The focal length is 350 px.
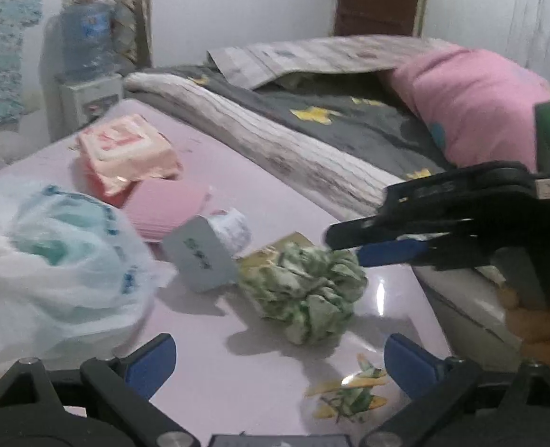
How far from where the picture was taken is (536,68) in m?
1.690

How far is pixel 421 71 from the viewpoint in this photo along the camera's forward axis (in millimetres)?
573

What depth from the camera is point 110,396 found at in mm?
71

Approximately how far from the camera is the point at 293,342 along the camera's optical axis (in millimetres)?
257

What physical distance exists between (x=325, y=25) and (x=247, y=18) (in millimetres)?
782

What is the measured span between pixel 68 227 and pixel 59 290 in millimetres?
51

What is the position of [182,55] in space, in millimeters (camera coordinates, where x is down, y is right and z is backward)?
(-954, -521, -1814)

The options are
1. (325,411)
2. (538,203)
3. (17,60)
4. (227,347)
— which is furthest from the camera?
(17,60)

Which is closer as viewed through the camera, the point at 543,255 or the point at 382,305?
the point at 543,255

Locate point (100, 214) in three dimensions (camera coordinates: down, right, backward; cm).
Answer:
(-0.9, -13.9, -26.2)

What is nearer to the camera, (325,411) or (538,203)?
(538,203)

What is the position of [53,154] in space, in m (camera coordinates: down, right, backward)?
(-0.129, -0.388, -0.534)

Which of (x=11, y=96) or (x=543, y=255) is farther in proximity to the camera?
(x=11, y=96)

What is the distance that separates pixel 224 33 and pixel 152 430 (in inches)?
87.86

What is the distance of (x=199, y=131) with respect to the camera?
1.740ft

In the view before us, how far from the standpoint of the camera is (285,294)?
0.820 feet

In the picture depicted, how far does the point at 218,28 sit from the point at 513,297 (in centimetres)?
213.3

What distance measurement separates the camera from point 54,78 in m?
1.413

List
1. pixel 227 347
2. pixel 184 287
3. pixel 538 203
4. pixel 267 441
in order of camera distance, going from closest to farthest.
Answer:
pixel 267 441
pixel 538 203
pixel 227 347
pixel 184 287

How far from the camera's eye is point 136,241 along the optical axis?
297 millimetres

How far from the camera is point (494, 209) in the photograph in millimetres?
166

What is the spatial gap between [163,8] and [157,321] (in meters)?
1.870

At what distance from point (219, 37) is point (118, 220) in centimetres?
198.7
